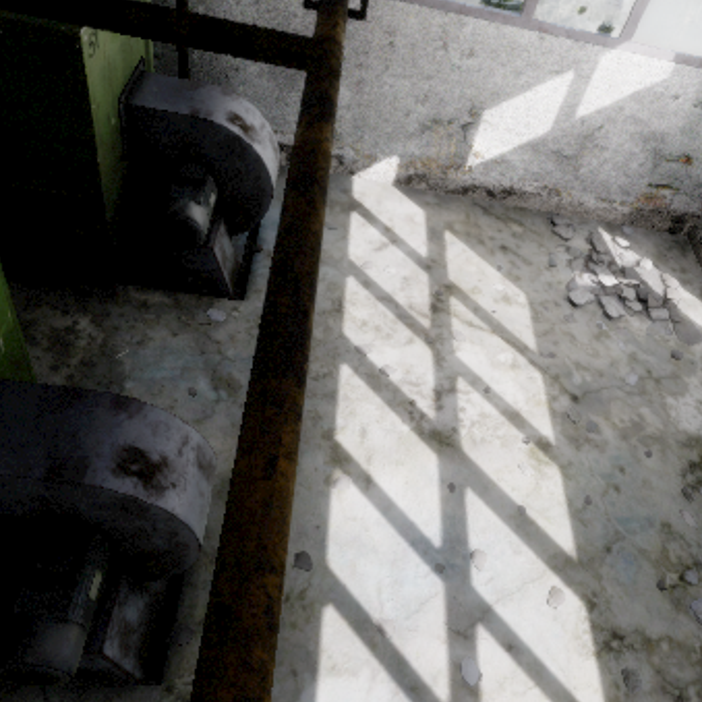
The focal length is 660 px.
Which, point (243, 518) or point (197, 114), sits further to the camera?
point (197, 114)

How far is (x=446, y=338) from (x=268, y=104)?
398 cm

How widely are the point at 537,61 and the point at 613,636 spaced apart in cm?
666

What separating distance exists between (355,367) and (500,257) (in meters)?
2.98

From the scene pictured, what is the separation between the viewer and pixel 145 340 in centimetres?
723

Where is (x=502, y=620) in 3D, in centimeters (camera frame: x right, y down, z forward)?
(136, 236, 587)

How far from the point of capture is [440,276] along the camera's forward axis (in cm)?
858

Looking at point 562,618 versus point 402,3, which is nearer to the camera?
point 562,618

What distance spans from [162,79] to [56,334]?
2.84 meters

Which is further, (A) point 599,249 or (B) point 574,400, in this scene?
(A) point 599,249

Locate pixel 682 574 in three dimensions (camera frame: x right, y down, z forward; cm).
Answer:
(329, 219, 639)

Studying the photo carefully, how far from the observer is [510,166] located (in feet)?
30.6

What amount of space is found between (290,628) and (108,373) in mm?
3092

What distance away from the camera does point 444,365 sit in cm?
763

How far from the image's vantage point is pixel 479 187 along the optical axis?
380 inches

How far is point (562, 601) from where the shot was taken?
602cm

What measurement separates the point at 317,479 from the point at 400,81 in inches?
206

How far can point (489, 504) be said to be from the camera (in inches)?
259

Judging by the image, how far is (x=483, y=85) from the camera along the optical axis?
842 centimetres

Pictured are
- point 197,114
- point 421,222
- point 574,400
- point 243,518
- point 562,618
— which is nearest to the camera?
point 243,518

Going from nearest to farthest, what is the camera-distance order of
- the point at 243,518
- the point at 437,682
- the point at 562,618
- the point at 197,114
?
the point at 243,518
the point at 437,682
the point at 562,618
the point at 197,114

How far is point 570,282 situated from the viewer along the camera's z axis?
891 cm

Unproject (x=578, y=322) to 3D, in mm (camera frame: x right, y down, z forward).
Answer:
(3014, -397, 8451)
